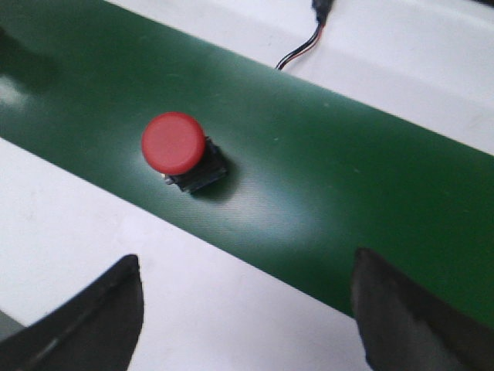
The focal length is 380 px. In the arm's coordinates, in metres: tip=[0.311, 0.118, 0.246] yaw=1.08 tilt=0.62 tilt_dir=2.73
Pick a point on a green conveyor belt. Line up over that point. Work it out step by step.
Green conveyor belt: pixel (333, 175)
Where the gripper would land: (266, 277)
Error right in the image ≈ 0.051 m
Error up in the image ≈ 0.072 m
Image right, in the arm's axes = (cos(yaw), sin(yaw)) = (cos(1.08), sin(1.08)) = (0.471, 0.882)
Image up, in the arm's axes = (-sin(yaw), cos(yaw)) = (-0.882, 0.471)
Move = error right × image right + error up × image up = 0.051 × (0.471, 0.882) + 0.072 × (-0.882, 0.471) = (-0.039, 0.079) m
Target = tip + move = (0.311, 0.118) + (-0.039, 0.079) = (0.272, 0.197) m
Length of the move = √((-0.039)² + 0.079²) = 0.088 m
Lined up to begin with (within 0.02 m)? 0.088 ≥ 0.02, so no
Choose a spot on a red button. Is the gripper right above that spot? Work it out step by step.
Red button: pixel (174, 139)
Where the gripper would land: (266, 277)
Error right in the image ≈ -0.048 m
Error up in the image ≈ 0.077 m
Image right, in the arm's axes = (cos(yaw), sin(yaw)) = (cos(1.08), sin(1.08)) = (0.471, 0.882)
Image up, in the arm's axes = (-sin(yaw), cos(yaw)) = (-0.882, 0.471)
Move = error right × image right + error up × image up = -0.048 × (0.471, 0.882) + 0.077 × (-0.882, 0.471) = (-0.091, -0.006) m
Target = tip + move = (0.311, 0.118) + (-0.091, -0.006) = (0.220, 0.112) m
Length of the move = √((-0.091)² + (-0.006)²) = 0.091 m
Lined up (within 0.02 m)? 0.091 ≥ 0.02, so no
